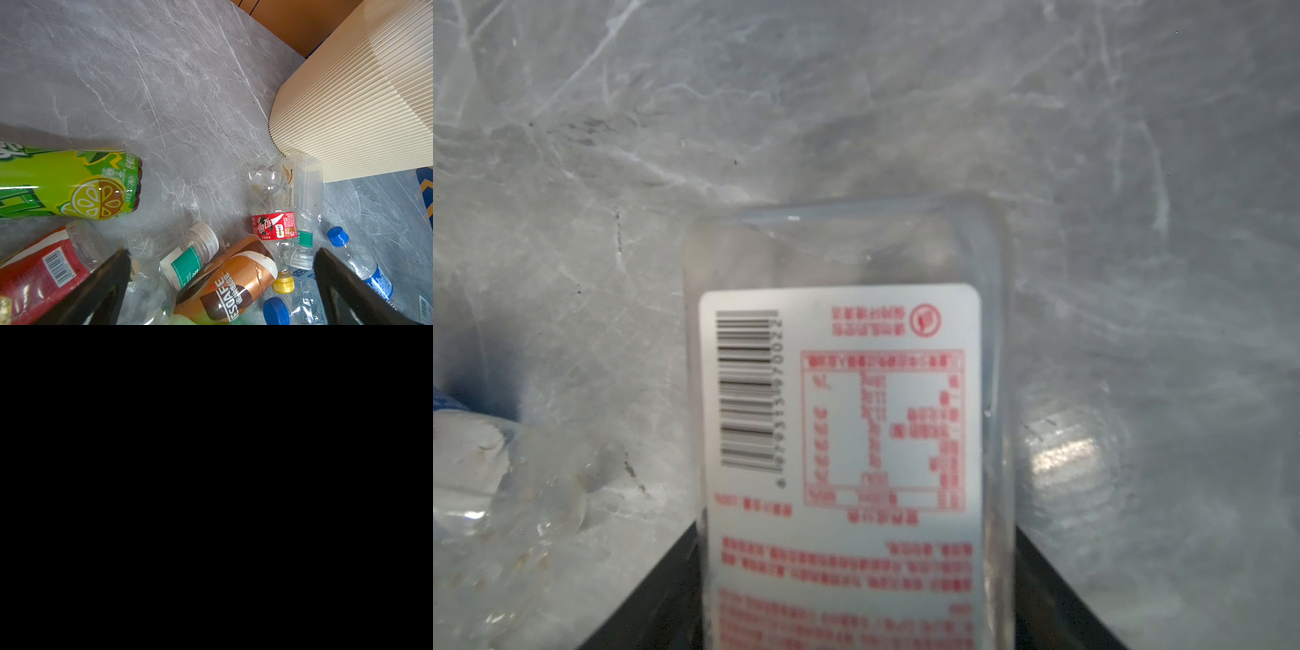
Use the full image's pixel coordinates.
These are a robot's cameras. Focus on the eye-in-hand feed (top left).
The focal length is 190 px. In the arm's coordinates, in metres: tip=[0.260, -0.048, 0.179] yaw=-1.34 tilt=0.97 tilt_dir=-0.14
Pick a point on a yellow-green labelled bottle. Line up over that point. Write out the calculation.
Yellow-green labelled bottle: pixel (45, 181)
Spot straight below the gripper: (154, 249)
Gap right in the image ≈ -0.104 m
Gap up in the image ≈ 0.051 m
Image right, in the arm's axes = (cos(yaw), sin(yaw)) = (cos(-1.34), sin(-1.34)) = (0.229, -0.973)
Image up, in the arm's axes = (-sin(yaw), cos(yaw)) = (0.973, 0.229)
Move = gap right × image right + gap up × image up = -0.104 × (0.229, -0.973) + 0.051 × (0.973, 0.229) = (0.026, 0.113) m
New position = tip + move = (0.260, -0.048) + (0.026, 0.113) = (0.286, 0.065) m
Distance to move = √(0.026² + 0.113²) = 0.116 m
Lined up before moving (within 0.02 m)? 0.116 ≥ 0.02, so no
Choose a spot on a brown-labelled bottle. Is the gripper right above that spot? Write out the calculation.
Brown-labelled bottle: pixel (237, 281)
Spot straight below the gripper: (154, 249)
Gap right in the image ≈ 0.078 m
Gap up in the image ≈ -0.030 m
Image right, in the arm's axes = (cos(yaw), sin(yaw)) = (cos(-1.34), sin(-1.34)) = (0.229, -0.973)
Image up, in the arm's axes = (-sin(yaw), cos(yaw)) = (0.973, 0.229)
Move = gap right × image right + gap up × image up = 0.078 × (0.229, -0.973) + (-0.030) × (0.973, 0.229) = (-0.011, -0.083) m
New position = tip + move = (0.260, -0.048) + (-0.011, -0.083) = (0.249, -0.131) m
Distance to move = √((-0.011)² + (-0.083)²) = 0.084 m
Lined up (within 0.02 m)? 0.084 ≥ 0.02, so no
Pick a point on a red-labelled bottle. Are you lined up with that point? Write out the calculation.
Red-labelled bottle: pixel (30, 273)
Spot straight below the gripper: (154, 249)
Gap right in the image ≈ -0.095 m
Gap up in the image ≈ -0.011 m
Image right, in the arm's axes = (cos(yaw), sin(yaw)) = (cos(-1.34), sin(-1.34)) = (0.229, -0.973)
Image up, in the arm's axes = (-sin(yaw), cos(yaw)) = (0.973, 0.229)
Move = gap right × image right + gap up × image up = -0.095 × (0.229, -0.973) + (-0.011) × (0.973, 0.229) = (-0.032, 0.090) m
New position = tip + move = (0.260, -0.048) + (-0.032, 0.090) = (0.228, 0.042) m
Distance to move = √((-0.032)² + 0.090²) = 0.096 m
Lined up (within 0.02 m)? 0.096 ≥ 0.02, so no
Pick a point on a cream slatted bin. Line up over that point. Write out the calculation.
Cream slatted bin: pixel (385, 101)
Spot straight below the gripper: (154, 249)
Gap right in the image ≈ 0.208 m
Gap up in the image ≈ 0.147 m
Image right, in the arm's axes = (cos(yaw), sin(yaw)) = (cos(-1.34), sin(-1.34)) = (0.229, -0.973)
Image up, in the arm's axes = (-sin(yaw), cos(yaw)) = (0.973, 0.229)
Move = gap right × image right + gap up × image up = 0.208 × (0.229, -0.973) + 0.147 × (0.973, 0.229) = (0.191, -0.169) m
New position = tip + move = (0.260, -0.048) + (0.191, -0.169) = (0.451, -0.217) m
Distance to move = √(0.191² + (-0.169)²) = 0.255 m
Lined up before moving (within 0.02 m)? 0.255 ≥ 0.02, so no
